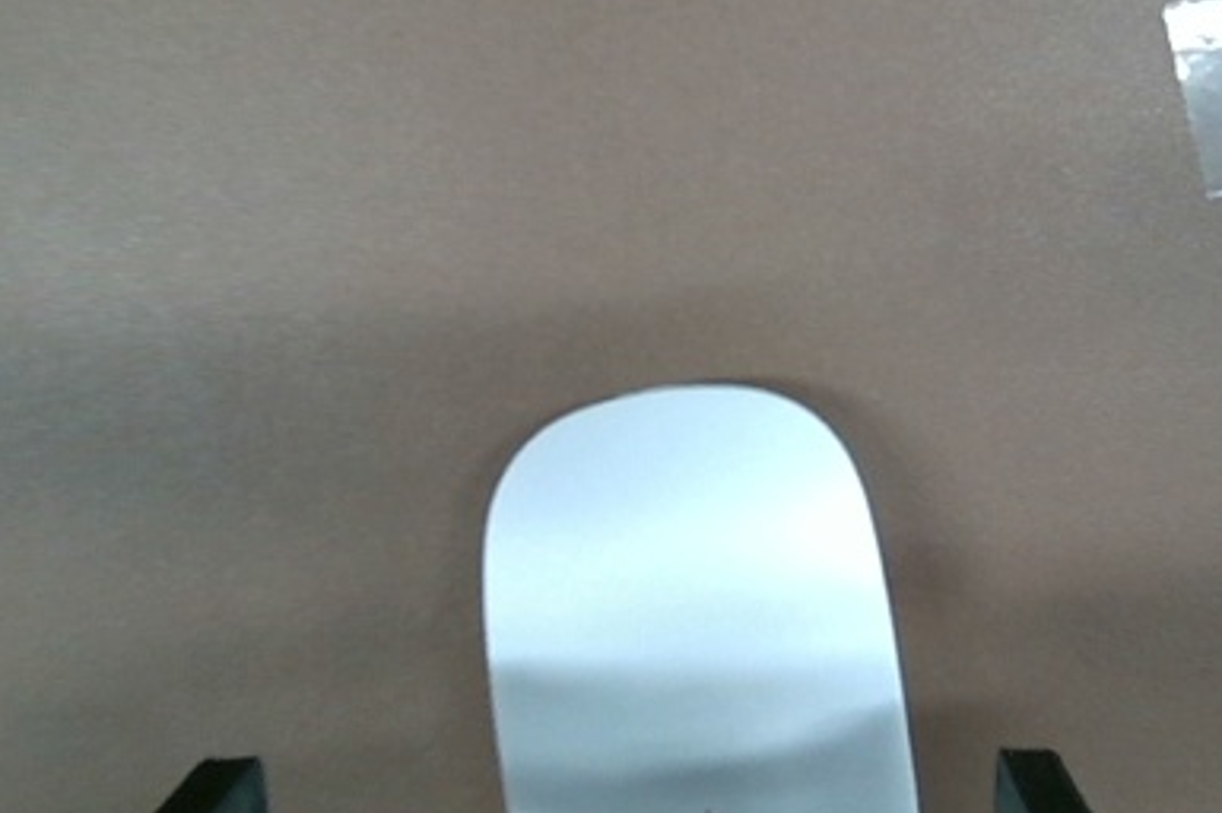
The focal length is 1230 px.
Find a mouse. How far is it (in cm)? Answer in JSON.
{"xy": [693, 662], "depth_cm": 17.6}
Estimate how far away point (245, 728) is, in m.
0.192
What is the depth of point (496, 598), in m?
0.177
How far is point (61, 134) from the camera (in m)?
0.184
